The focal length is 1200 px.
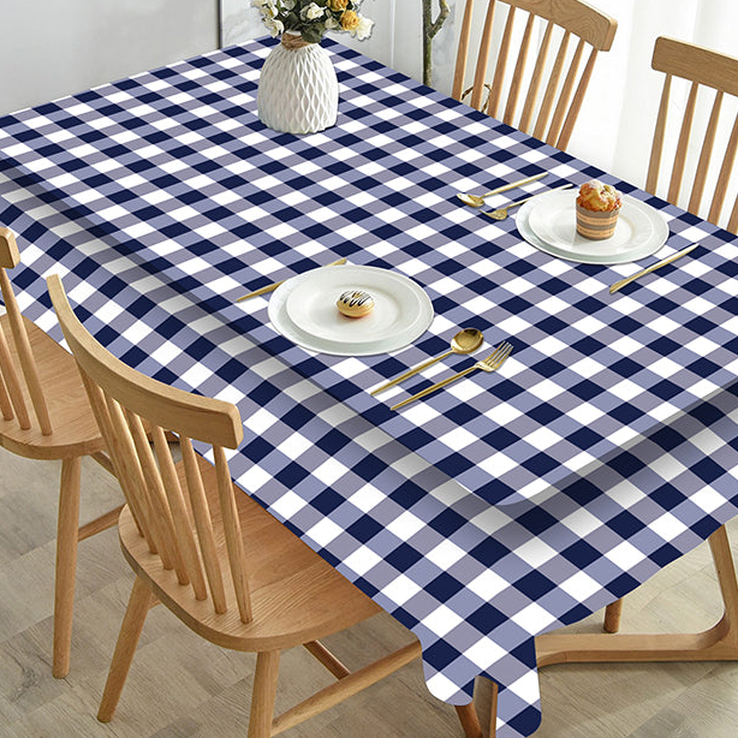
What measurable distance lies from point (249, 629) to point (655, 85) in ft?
7.25

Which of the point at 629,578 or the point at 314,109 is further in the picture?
the point at 314,109

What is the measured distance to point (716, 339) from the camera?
1787 mm

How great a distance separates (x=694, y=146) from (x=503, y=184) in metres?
1.30

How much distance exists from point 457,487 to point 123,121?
1162mm

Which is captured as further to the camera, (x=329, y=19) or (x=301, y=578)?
(x=329, y=19)

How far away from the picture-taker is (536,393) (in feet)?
5.51

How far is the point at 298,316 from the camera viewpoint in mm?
1797

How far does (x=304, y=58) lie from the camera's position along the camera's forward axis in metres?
2.22

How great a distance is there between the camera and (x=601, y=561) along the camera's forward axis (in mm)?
1495

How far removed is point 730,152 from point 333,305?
957 mm

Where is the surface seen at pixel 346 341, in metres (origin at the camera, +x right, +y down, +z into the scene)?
(-0.03, -0.04, 1.74)

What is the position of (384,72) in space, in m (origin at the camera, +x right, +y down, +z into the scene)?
(0.03, -0.64, 2.57)

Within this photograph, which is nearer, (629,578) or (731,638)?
(629,578)

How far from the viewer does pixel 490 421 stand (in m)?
1.63

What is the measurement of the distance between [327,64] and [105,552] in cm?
111

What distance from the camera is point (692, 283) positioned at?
1908mm

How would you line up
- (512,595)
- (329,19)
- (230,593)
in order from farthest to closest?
(329,19), (230,593), (512,595)

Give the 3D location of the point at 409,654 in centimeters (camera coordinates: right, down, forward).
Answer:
(6, 45, 191)

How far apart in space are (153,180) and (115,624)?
0.87 m

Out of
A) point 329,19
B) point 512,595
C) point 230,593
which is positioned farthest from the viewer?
point 329,19

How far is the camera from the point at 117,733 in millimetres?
2157

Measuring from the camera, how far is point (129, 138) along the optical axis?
7.50 feet
